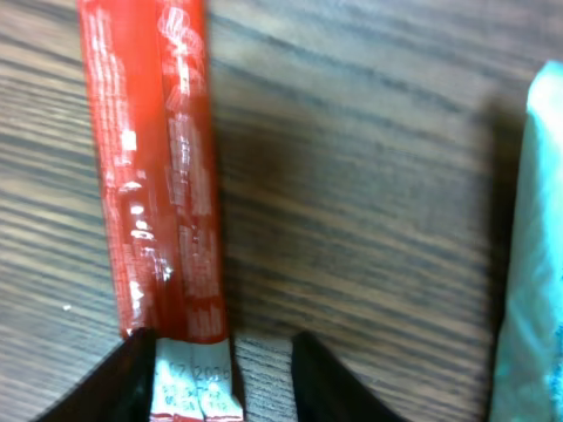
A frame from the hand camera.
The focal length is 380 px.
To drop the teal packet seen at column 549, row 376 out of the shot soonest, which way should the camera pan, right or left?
left
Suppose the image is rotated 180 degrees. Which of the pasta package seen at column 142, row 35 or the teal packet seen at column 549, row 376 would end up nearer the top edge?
the teal packet
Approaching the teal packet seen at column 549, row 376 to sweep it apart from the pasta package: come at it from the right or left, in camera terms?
left
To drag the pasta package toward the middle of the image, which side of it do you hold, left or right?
right
